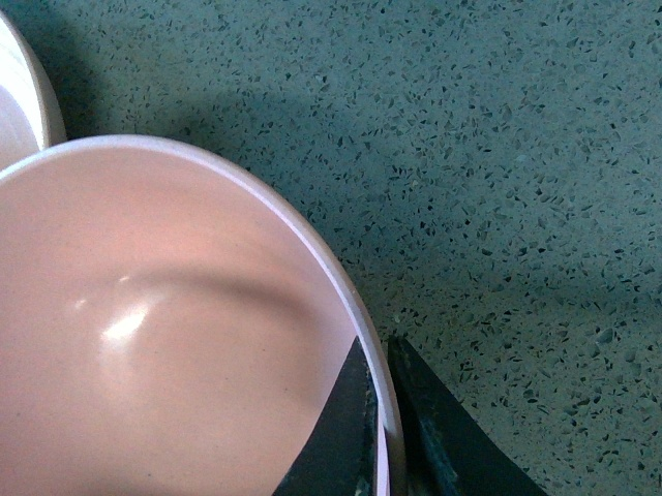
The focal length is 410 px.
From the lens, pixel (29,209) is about 10.1 cm away.
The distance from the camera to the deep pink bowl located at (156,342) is 13.8 cm.
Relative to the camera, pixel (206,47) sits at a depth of 16.5 cm.
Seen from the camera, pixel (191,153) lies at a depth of 7.4 cm.
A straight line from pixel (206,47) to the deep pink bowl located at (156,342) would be 11.7 cm long.
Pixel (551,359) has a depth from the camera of 12.8 cm.
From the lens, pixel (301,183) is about 15.1 cm away.
